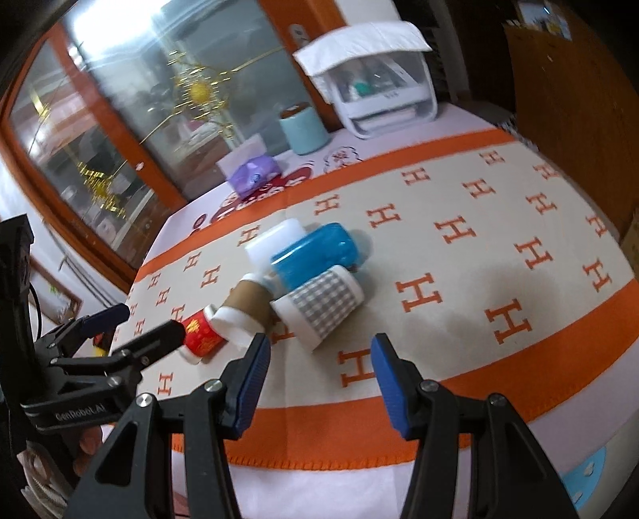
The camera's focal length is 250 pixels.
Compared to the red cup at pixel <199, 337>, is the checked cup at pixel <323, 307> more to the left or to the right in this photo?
right
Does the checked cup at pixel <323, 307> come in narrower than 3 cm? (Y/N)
N
